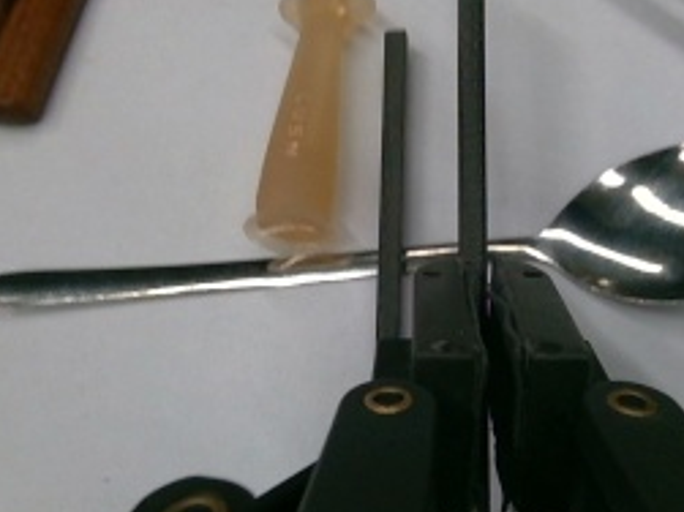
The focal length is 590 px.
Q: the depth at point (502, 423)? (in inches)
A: 3.1
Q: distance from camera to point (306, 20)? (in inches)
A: 6.5
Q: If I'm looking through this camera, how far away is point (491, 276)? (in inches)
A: 3.8
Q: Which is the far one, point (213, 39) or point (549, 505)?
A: point (213, 39)
